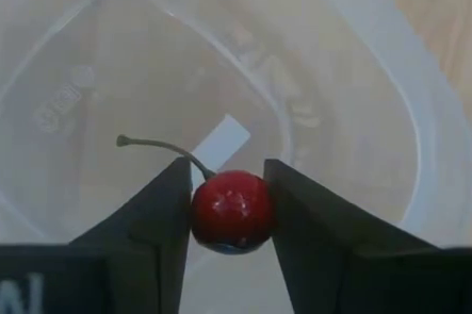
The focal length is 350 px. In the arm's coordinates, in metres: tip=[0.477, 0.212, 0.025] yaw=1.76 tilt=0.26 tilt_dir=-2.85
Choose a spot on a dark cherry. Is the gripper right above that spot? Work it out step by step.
Dark cherry: at (233, 212)
Spot straight below the gripper: (233, 182)
Gap right in the image ≈ -0.001 m
Gap up in the image ≈ -0.002 m
Image right, in the arm's axes = (cos(yaw), sin(yaw)) = (cos(1.76), sin(1.76)) = (-0.188, 0.982)
Image up, in the arm's axes = (-sin(yaw), cos(yaw)) = (-0.982, -0.188)
Move = gap right * image right + gap up * image up = -0.001 * (-0.188, 0.982) + (-0.002) * (-0.982, -0.188) = (0.002, -0.001) m
New position = tip + move = (0.477, 0.212) + (0.002, -0.001) = (0.479, 0.211) m
Length of the move = sqrt(0.002^2 + (-0.001)^2) = 0.002 m
Lined up (within 0.02 m)? 0.002 < 0.02, so yes
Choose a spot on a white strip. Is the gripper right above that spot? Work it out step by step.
White strip: at (228, 136)
Spot straight below the gripper: (233, 182)
Gap right in the image ≈ 0.000 m
Gap up in the image ≈ 0.010 m
Image right, in the arm's axes = (cos(yaw), sin(yaw)) = (cos(1.76), sin(1.76)) = (-0.188, 0.982)
Image up, in the arm's axes = (-sin(yaw), cos(yaw)) = (-0.982, -0.188)
Move = gap right * image right + gap up * image up = 0.000 * (-0.188, 0.982) + 0.010 * (-0.982, -0.188) = (-0.010, -0.002) m
New position = tip + move = (0.477, 0.212) + (-0.010, -0.002) = (0.467, 0.210) m
Length of the move = sqrt((-0.010)^2 + (-0.002)^2) = 0.010 m
Lined up (within 0.02 m)? 0.010 < 0.02, so yes
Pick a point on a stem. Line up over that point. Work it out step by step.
Stem: at (125, 139)
Spot straight below the gripper: (233, 182)
Gap right in the image ≈ -0.041 m
Gap up in the image ≈ 0.008 m
Image right, in the arm's axes = (cos(yaw), sin(yaw)) = (cos(1.76), sin(1.76)) = (-0.188, 0.982)
Image up, in the arm's axes = (-sin(yaw), cos(yaw)) = (-0.982, -0.188)
Move = gap right * image right + gap up * image up = -0.041 * (-0.188, 0.982) + 0.008 * (-0.982, -0.188) = (0.000, -0.042) m
New position = tip + move = (0.477, 0.212) + (0.000, -0.042) = (0.477, 0.170) m
Length of the move = sqrt(0.000^2 + (-0.042)^2) = 0.042 m
Lined up before moving (within 0.02 m)? 0.042 >= 0.02, so no
